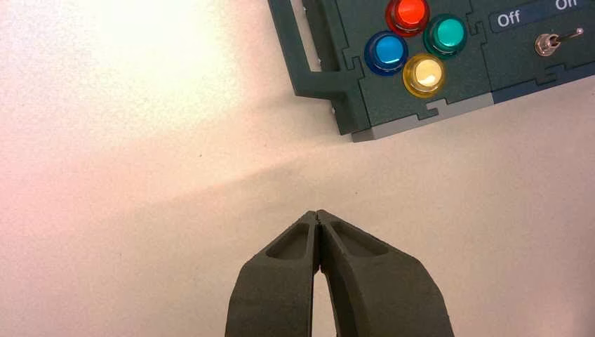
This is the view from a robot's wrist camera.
Q: closer one? the surface at column 473, row 323 / the surface at column 426, row 29
Answer in a sentence.
A: Weighing the surface at column 473, row 323 against the surface at column 426, row 29 for camera distance, the nearer is the surface at column 426, row 29.
Q: Okay, the surface at column 71, row 31 versus the surface at column 349, row 55: which one's closer to the camera? Answer in a sentence.
A: Between the surface at column 349, row 55 and the surface at column 71, row 31, the nearer to the camera turns out to be the surface at column 349, row 55.
Q: the depth at the surface at column 511, row 244? A rough figure will do. Answer in a sentence.
A: The surface at column 511, row 244 is at a depth of 33 cm.
Q: Find the depth of the surface at column 494, row 119. A rough figure will do. Answer in a sentence.
A: The distance from the camera to the surface at column 494, row 119 comes out to 32 cm.
Q: Give the depth of the surface at column 518, row 107 relative to the camera. A rough figure will do. Answer in a sentence.
A: Relative to the camera, the surface at column 518, row 107 sits at a depth of 32 cm.
Q: The surface at column 511, row 244 is how far from the surface at column 518, row 107? A rough figure will do. Reply in plain English.
A: Straight-line distance, the surface at column 518, row 107 to the surface at column 511, row 244: 15 cm.
